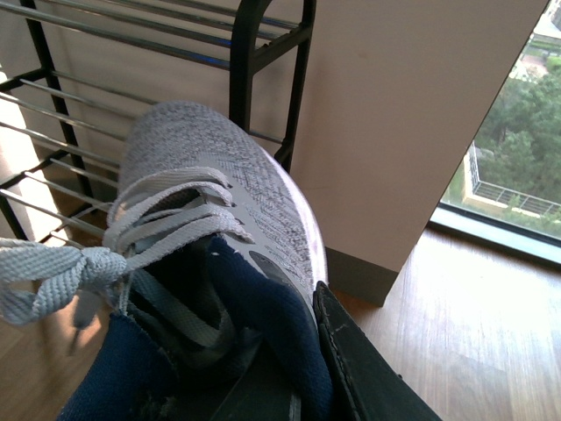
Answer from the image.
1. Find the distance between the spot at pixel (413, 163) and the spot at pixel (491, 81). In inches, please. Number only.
5.5
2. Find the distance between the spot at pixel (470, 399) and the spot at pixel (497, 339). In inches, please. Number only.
7.7
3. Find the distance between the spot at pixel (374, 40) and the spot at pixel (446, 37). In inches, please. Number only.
3.2
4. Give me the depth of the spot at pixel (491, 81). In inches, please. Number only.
16.2
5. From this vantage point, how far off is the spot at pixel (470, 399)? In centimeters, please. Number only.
65.6
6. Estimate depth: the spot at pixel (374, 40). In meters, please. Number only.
0.420
